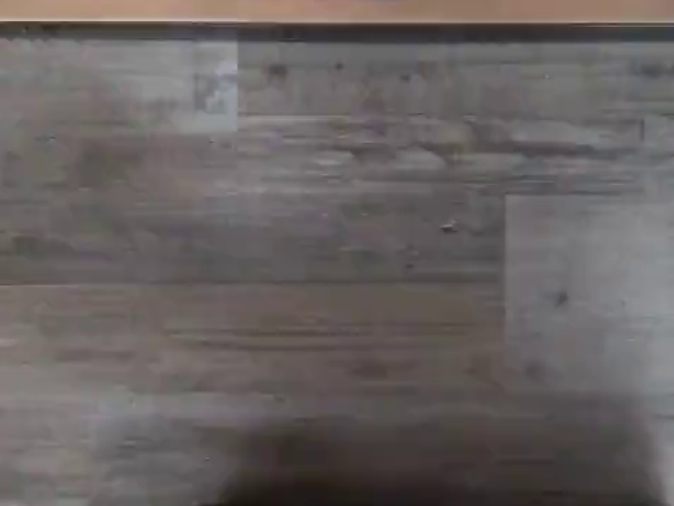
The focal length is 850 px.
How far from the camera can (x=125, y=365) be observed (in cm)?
79.8

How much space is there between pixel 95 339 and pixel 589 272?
463 mm

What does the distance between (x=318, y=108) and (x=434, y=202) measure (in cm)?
13.9

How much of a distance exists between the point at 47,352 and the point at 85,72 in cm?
26.2

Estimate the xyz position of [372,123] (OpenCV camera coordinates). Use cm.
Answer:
(3.3, -12.0, 79.7)

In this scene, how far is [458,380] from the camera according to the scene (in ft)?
2.561

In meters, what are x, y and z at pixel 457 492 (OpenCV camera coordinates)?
(0.111, 0.222, 0.776)

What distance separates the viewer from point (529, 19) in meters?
0.726

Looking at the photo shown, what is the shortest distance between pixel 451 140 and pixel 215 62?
0.230 m

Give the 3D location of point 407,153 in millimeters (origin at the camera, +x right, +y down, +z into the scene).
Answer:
(66, -92, 794)

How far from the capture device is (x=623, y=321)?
776mm

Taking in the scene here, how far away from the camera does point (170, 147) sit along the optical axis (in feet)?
2.644

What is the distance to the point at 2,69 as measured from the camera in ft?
2.679

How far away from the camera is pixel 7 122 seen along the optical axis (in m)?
0.814

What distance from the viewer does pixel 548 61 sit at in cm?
79.2

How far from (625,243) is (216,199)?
1.245ft

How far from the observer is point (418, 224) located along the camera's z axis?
2.592 feet

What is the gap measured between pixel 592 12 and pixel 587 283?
23.6 cm
